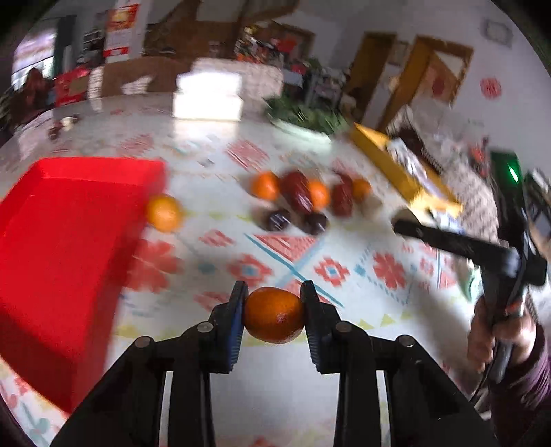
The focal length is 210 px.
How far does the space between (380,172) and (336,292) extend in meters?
0.348

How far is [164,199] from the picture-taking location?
160mm

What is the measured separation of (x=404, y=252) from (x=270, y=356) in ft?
0.716

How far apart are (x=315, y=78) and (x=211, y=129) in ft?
12.619

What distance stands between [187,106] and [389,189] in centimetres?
42.9

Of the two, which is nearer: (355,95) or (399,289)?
(399,289)

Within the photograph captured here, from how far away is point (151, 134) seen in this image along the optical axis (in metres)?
0.290

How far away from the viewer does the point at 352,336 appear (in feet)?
0.223

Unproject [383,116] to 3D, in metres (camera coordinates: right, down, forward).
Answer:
(1.460, -1.549, 2.273)

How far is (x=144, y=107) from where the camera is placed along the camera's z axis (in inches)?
15.17

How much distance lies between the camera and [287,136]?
1.311 feet

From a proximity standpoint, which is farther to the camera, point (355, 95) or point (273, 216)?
point (355, 95)

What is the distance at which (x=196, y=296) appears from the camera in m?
0.143

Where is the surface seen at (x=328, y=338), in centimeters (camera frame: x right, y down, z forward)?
(2.0, 4.1, 7.1)

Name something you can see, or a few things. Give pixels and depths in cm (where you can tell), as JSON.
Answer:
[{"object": "red tray", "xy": [65, 248]}, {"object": "small orange", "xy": [164, 213], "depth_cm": 15.6}]

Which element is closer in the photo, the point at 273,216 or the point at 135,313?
the point at 135,313

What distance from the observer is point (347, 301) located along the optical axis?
0.565ft

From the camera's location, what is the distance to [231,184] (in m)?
0.243
